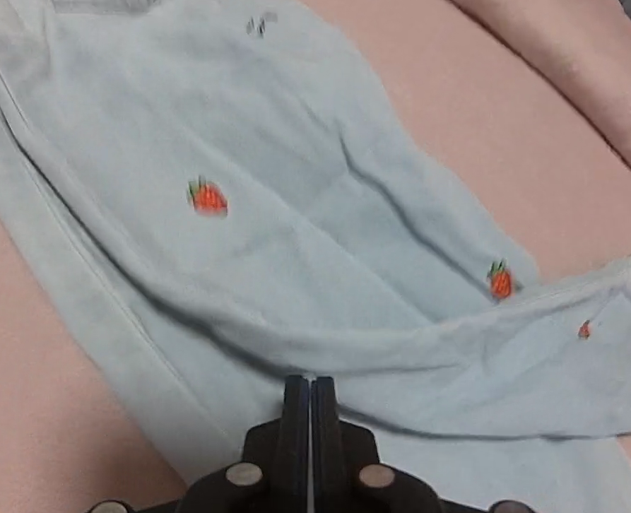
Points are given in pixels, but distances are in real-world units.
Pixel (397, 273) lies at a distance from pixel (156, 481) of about 12 cm.
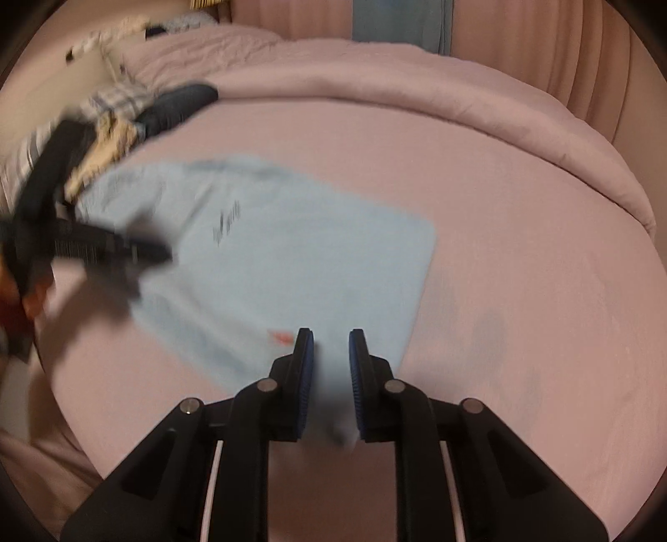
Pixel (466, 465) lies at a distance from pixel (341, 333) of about 11 cm.
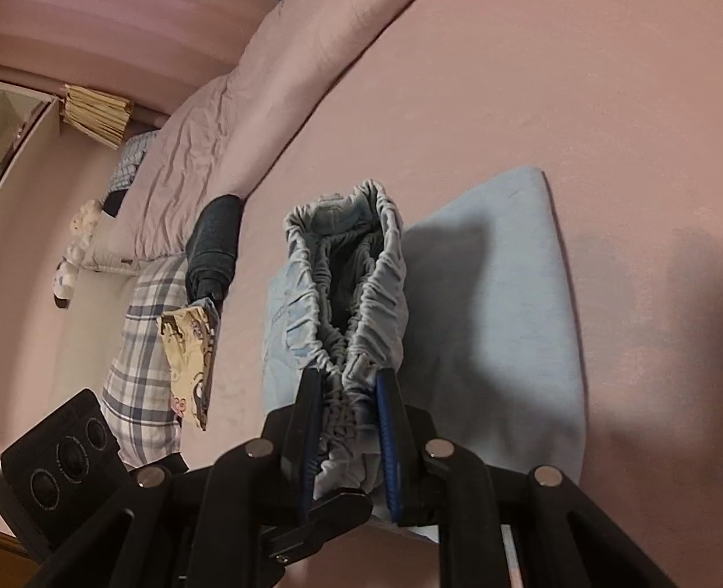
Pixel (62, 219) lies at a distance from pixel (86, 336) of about 63 cm.
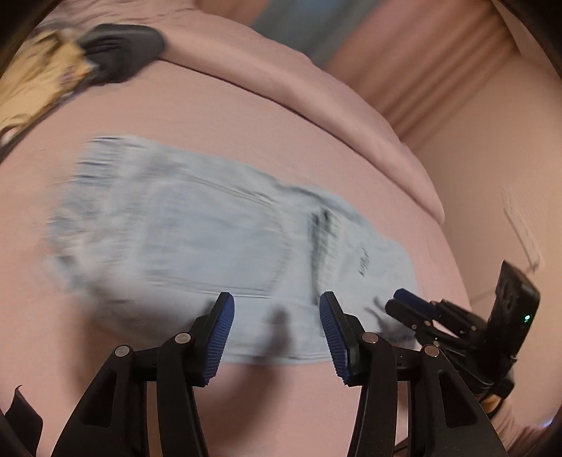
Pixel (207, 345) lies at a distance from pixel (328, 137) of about 58 cm.
